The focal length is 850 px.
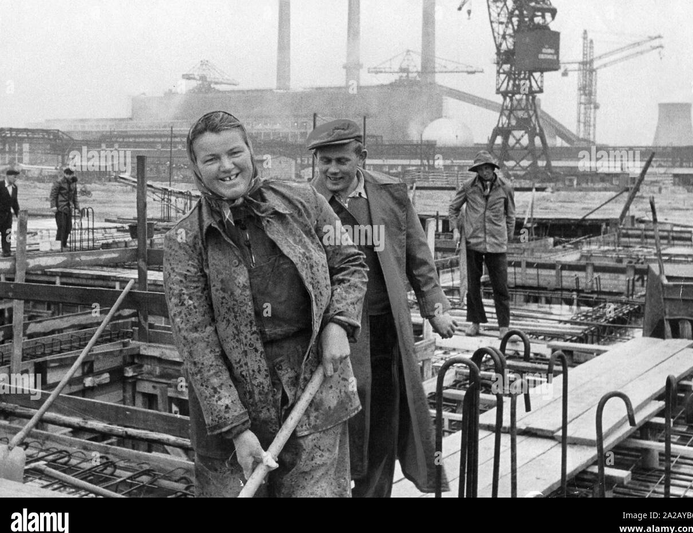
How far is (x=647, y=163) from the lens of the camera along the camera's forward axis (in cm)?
1591

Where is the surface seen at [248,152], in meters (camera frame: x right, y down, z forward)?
(-0.28, -0.33, 2.44)

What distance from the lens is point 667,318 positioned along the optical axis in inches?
291

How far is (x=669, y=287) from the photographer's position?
7302 mm

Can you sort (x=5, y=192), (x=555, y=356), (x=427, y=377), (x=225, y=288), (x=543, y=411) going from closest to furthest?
(x=225, y=288) < (x=555, y=356) < (x=543, y=411) < (x=427, y=377) < (x=5, y=192)

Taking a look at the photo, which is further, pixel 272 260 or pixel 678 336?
pixel 678 336

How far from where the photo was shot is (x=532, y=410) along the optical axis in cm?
507

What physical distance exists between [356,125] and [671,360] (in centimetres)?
414

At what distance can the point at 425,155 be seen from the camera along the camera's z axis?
57176 millimetres

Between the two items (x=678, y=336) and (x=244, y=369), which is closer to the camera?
(x=244, y=369)

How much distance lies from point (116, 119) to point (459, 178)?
147 ft

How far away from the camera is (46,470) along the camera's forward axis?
527cm

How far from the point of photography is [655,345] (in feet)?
22.9

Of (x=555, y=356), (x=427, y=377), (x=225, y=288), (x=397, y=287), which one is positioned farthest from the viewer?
(x=427, y=377)

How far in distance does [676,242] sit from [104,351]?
1459 centimetres

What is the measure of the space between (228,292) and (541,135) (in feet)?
153

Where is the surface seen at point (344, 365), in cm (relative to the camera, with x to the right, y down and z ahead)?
(-1, 30, 256)

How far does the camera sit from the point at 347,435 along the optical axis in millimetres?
2647

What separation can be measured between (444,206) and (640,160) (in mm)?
33597

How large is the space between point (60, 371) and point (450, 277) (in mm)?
7021

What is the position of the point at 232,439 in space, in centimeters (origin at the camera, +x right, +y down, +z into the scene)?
(-31, 48, 237)

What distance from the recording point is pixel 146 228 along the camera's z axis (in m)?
8.74

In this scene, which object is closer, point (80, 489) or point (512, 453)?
point (512, 453)
